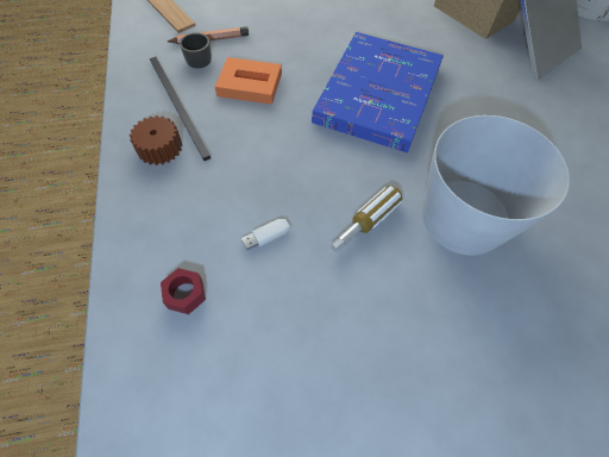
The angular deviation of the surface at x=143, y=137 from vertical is 89°.
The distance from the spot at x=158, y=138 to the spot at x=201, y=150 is 4.3 cm.
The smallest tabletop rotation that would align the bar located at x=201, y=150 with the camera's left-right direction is 61°.
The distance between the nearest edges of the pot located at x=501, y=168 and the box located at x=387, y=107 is 4.7 cm.
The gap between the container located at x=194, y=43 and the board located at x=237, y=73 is 2.2 cm.
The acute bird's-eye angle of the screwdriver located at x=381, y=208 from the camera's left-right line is 44°.
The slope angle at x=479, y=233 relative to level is 82°.
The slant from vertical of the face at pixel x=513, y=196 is 10°.
